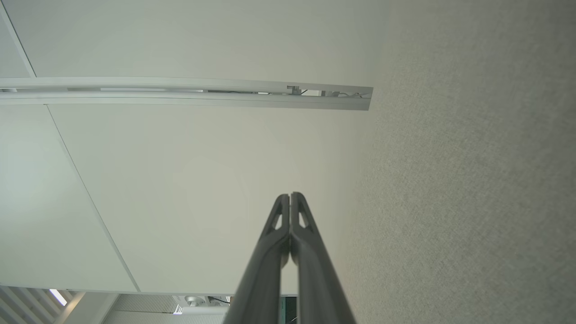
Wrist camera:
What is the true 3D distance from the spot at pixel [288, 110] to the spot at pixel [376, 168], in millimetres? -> 372 millimetres
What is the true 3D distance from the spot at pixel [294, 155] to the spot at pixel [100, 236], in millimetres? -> 826 millimetres
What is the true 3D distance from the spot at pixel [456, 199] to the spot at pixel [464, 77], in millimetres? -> 92 millimetres
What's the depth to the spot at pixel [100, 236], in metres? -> 0.847 metres
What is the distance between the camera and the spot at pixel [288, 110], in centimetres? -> 65.2 centimetres
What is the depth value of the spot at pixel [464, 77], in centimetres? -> 16.2 centimetres
